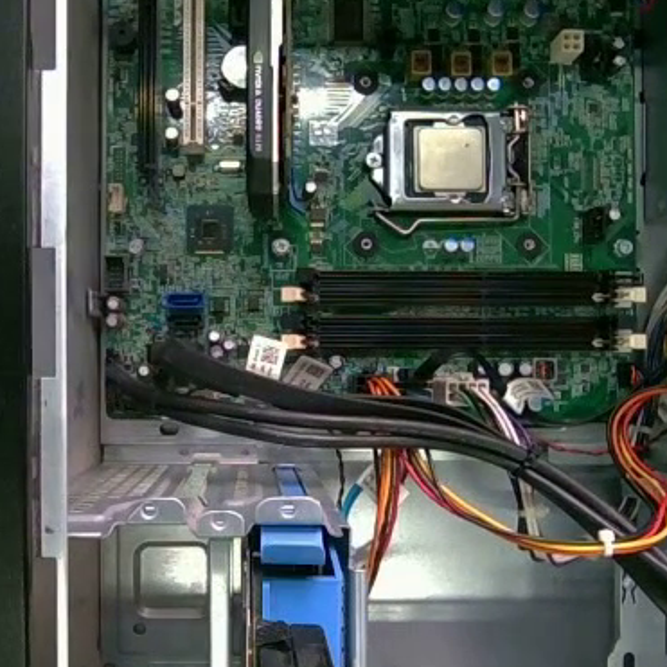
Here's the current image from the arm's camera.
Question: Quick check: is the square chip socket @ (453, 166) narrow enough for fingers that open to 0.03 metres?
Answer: no

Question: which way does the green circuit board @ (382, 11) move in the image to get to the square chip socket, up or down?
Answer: down

